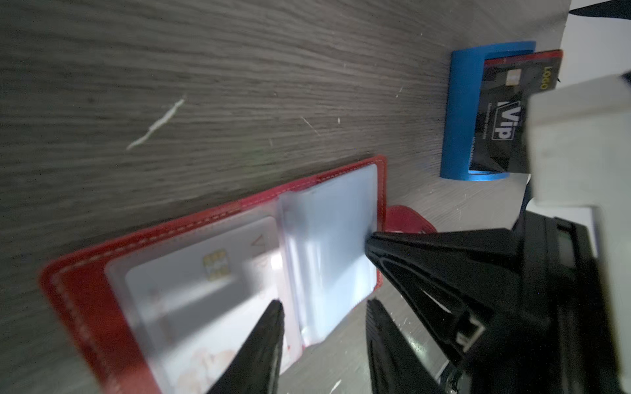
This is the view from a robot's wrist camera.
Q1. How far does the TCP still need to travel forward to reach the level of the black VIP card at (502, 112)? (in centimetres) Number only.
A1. 13.2

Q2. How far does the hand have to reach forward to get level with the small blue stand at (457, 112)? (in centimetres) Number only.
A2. 14.3

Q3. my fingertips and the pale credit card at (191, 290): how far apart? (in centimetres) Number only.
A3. 5.3

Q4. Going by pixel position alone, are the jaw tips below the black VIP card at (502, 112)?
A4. Yes

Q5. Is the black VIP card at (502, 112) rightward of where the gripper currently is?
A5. Yes

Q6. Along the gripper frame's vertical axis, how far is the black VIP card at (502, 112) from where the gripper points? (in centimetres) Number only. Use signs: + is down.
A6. -6.0

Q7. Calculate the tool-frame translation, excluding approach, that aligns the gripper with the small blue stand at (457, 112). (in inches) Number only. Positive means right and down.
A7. +4.9, -2.3

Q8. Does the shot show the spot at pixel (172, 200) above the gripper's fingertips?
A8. Yes

